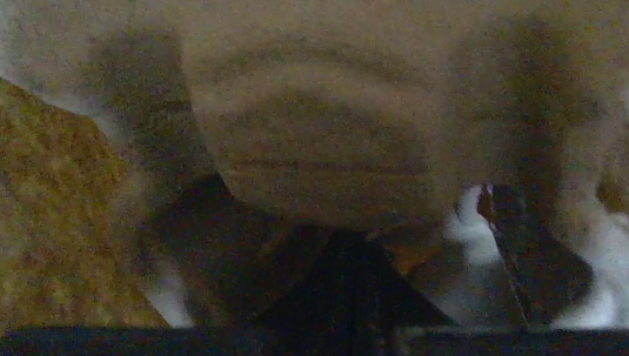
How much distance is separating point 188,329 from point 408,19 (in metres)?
0.05

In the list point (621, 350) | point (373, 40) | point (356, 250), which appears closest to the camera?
point (621, 350)

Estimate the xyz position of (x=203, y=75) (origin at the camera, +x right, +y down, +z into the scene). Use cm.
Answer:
(-1.7, -1.6, 8.0)

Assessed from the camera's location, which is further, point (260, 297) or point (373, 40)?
point (260, 297)

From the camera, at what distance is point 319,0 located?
0.07 m

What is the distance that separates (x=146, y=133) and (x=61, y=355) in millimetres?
65

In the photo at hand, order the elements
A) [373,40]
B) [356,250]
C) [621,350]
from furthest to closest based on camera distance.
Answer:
1. [356,250]
2. [373,40]
3. [621,350]

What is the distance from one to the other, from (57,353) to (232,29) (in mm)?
53

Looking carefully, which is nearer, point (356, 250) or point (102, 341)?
point (102, 341)

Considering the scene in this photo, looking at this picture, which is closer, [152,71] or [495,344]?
[495,344]

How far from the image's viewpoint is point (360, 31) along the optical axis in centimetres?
7.0

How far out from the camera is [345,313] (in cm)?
8.7

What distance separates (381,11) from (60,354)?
55mm

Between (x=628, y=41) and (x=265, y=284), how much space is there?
0.09m

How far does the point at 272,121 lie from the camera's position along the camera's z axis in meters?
0.08

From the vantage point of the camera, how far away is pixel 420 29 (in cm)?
7.0

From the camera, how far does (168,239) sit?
0.349ft

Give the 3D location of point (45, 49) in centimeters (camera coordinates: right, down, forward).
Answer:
(-4.3, -2.1, 8.5)

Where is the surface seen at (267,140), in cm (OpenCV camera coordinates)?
(-0.7, -0.6, 8.3)

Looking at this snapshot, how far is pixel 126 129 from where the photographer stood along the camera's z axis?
9.4 cm

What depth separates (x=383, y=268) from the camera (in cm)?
10.5

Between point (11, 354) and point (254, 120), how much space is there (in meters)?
0.05

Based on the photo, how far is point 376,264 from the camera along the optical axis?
0.11m
